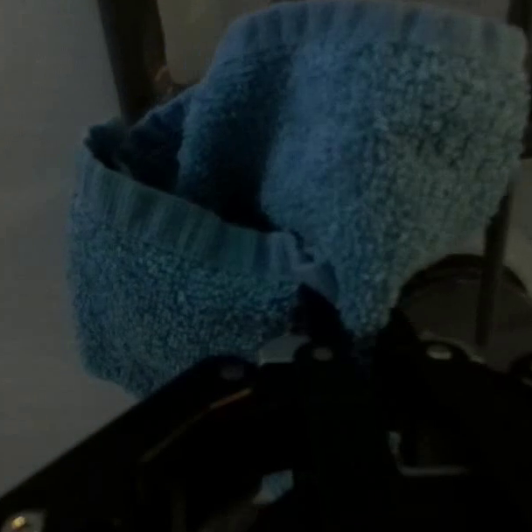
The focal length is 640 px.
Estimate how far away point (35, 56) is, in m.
0.23
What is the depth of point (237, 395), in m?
0.11
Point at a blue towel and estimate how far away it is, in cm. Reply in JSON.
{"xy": [323, 164], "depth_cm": 13.0}
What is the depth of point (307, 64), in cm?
13.1
